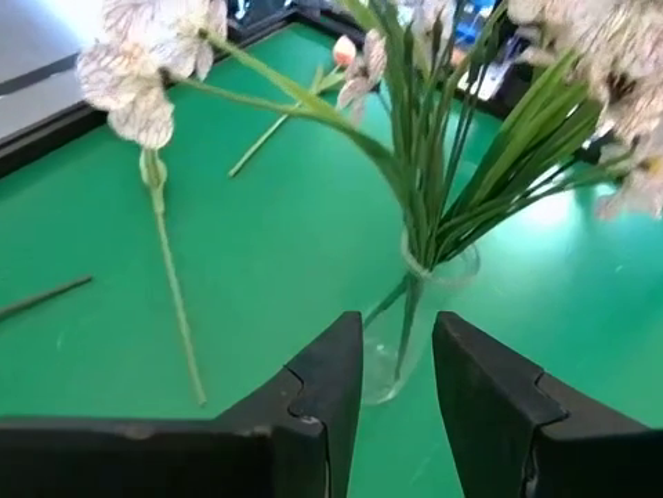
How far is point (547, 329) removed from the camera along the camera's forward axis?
0.417 meters

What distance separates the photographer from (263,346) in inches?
13.49

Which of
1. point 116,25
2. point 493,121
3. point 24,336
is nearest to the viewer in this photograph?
point 116,25

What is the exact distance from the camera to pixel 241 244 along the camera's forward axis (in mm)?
401

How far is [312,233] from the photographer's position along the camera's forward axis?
42.9 centimetres

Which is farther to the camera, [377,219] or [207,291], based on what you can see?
[377,219]

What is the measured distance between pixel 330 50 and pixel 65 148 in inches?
16.64

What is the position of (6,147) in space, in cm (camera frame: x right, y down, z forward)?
(-28.0, -8.7, 39.3)

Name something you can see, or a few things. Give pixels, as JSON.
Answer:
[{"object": "clear vase", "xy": [416, 277]}]

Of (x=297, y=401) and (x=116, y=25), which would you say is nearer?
(x=297, y=401)

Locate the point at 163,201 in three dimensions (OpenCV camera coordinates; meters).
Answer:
(-0.150, -0.042, 0.405)

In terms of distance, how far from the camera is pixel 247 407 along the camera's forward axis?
63mm

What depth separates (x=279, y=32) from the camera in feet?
2.271

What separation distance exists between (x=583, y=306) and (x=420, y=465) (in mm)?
256

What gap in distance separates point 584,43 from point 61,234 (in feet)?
1.244

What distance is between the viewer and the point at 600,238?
533 millimetres

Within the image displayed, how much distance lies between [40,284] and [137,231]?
8.2 centimetres

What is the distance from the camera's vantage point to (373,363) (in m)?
0.350
